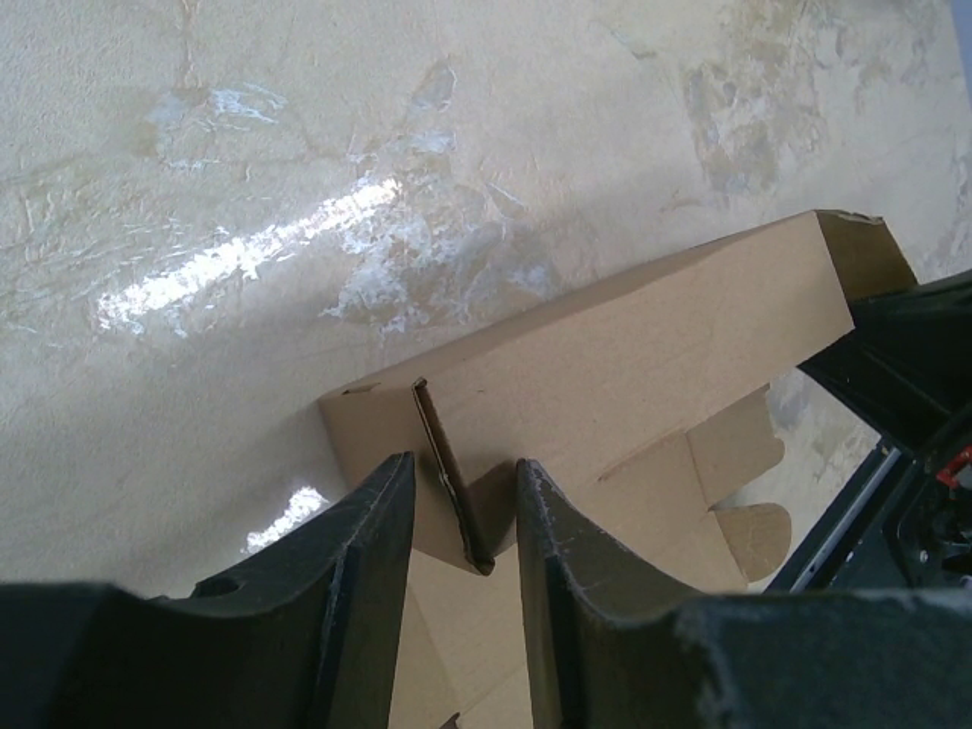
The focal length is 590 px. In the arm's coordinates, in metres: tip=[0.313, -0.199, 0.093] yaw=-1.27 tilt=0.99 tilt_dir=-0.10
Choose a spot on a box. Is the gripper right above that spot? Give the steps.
Box: pixel (629, 380)
Spot straight below the gripper: (463, 467)
Error right in the picture ≈ 0.050 m
Error up in the picture ≈ 0.022 m
Picture right, in the arm's axes = (cos(yaw), sin(yaw)) = (cos(-1.27), sin(-1.27)) = (0.296, -0.955)
Picture up, in the arm's axes = (-sin(yaw), cos(yaw)) = (0.955, 0.296)
Move = error right × picture right + error up × picture up = 0.050 × (0.296, -0.955) + 0.022 × (0.955, 0.296) = (0.036, -0.041) m
New position = tip + move = (0.313, -0.199) + (0.036, -0.041) = (0.349, -0.240) m
Distance to move = √(0.036² + (-0.041)²) = 0.055 m
Lined up (within 0.02 m)? 0.055 ≥ 0.02, so no
